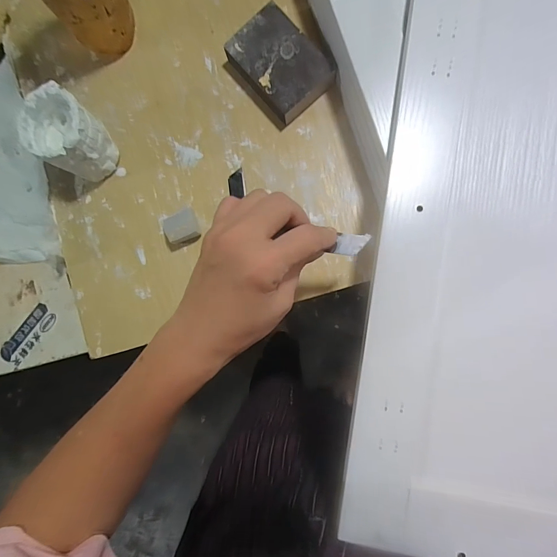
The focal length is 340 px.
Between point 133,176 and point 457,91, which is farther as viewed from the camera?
point 133,176

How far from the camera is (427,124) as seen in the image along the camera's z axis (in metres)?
0.271

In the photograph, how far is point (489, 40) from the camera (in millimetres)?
269

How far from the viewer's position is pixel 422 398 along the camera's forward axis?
269 millimetres

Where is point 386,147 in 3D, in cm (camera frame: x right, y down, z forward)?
(9.2, -11.2, 28.8)

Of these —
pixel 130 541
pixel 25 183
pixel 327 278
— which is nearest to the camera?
pixel 327 278

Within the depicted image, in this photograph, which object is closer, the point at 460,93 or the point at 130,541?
the point at 460,93

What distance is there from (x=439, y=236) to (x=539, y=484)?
212mm

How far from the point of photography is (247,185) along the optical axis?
1.183 feet

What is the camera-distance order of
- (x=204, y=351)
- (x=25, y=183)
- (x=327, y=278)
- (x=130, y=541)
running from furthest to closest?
(x=130, y=541), (x=25, y=183), (x=327, y=278), (x=204, y=351)

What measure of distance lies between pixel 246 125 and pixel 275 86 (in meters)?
0.049

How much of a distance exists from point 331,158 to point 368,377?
0.223m

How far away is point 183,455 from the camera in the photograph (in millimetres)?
1318

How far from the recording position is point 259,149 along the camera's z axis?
36.2 centimetres

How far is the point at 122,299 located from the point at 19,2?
373 millimetres

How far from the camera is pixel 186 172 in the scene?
37.0cm

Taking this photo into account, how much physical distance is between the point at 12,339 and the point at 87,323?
0.103 metres

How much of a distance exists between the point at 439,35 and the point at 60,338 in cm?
48.2

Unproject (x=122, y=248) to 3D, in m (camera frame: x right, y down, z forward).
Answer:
(-0.172, -0.033, 0.373)

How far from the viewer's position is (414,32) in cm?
27.4

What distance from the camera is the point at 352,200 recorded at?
0.352m

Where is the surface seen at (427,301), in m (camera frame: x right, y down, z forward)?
(0.119, 0.019, 0.268)

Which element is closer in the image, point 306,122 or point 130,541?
point 306,122
